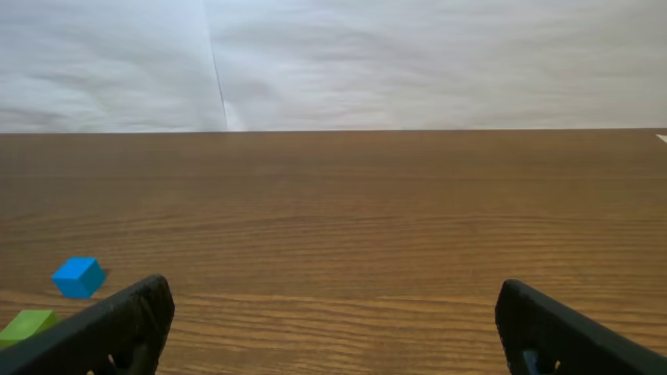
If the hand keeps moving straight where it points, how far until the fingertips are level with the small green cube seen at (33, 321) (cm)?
10.8
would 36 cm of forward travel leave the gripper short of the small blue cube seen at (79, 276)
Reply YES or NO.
NO
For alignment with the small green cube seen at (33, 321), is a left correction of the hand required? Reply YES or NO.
YES
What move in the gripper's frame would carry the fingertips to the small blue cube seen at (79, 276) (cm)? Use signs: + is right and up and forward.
-23.4, -14.2, 15.8
